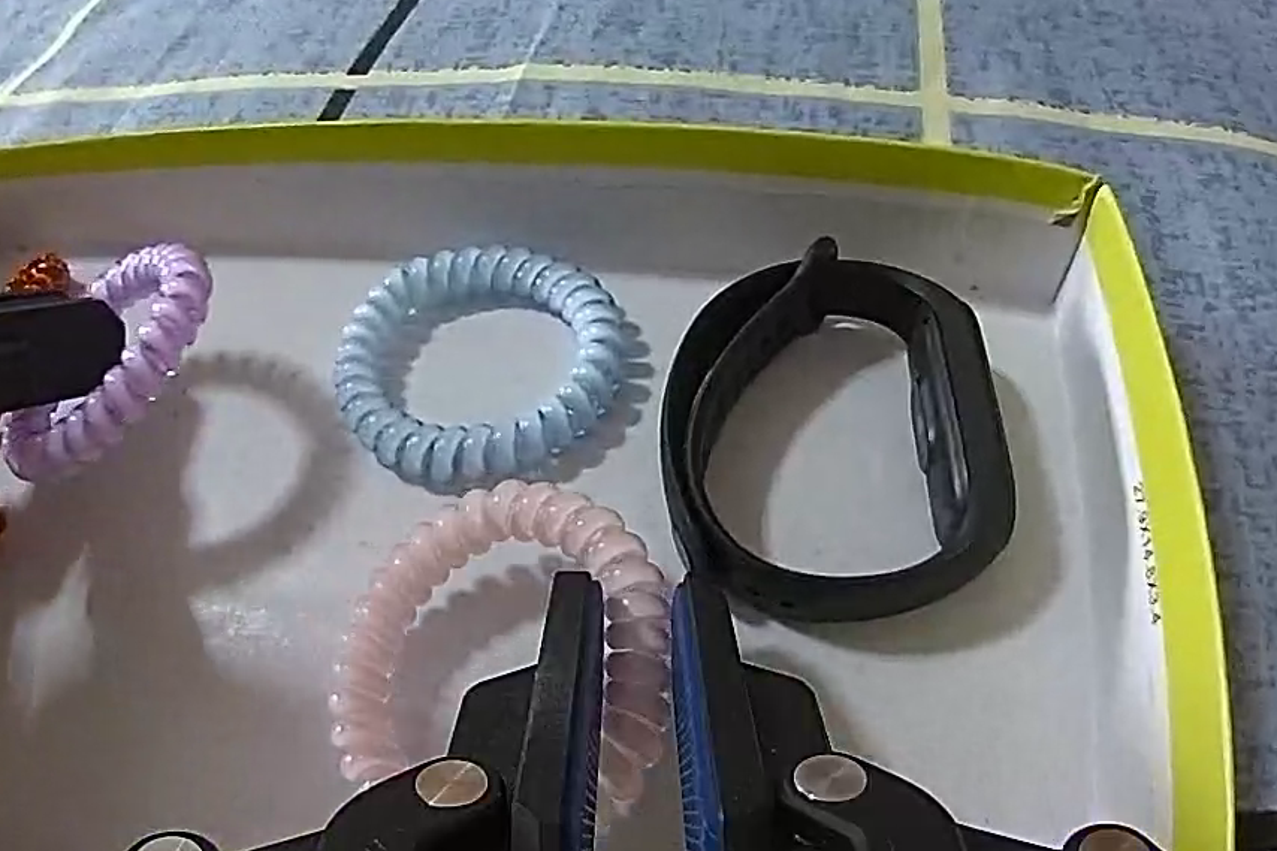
Determine whether the black wristband is wider than 0.096 metres.
A. No B. Yes
-> A
Along the viewing direction, how far away is the tray located at <130, 673>?
A. 0.14 metres B. 0.09 metres C. 0.21 metres D. 0.31 metres
-> A
Could you estimate how far the black wristband is from the camera?
A. 0.15 metres B. 0.22 metres
-> A
